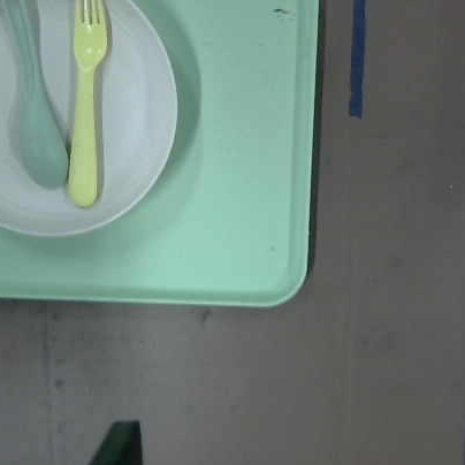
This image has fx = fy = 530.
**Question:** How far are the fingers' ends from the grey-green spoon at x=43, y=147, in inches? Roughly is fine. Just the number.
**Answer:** 13

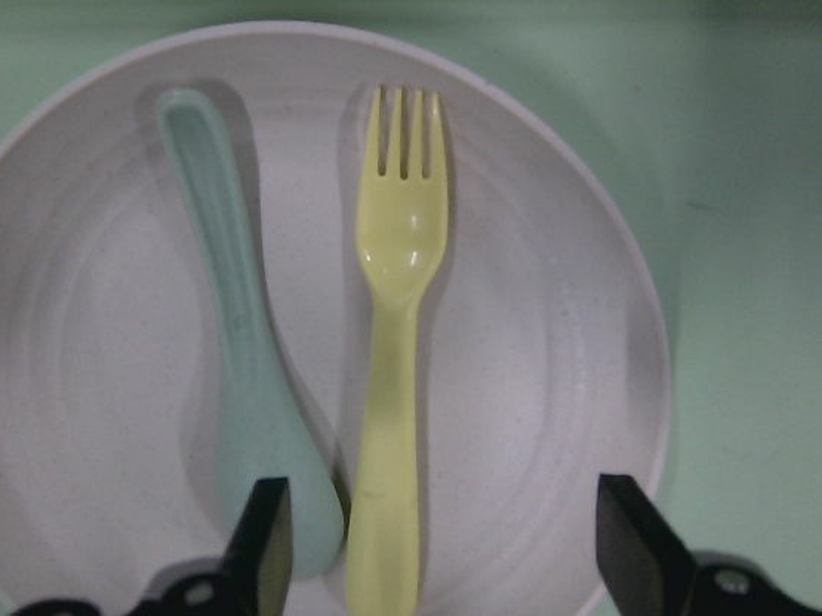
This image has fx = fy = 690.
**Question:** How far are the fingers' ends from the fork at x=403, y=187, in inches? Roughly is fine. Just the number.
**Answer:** 3

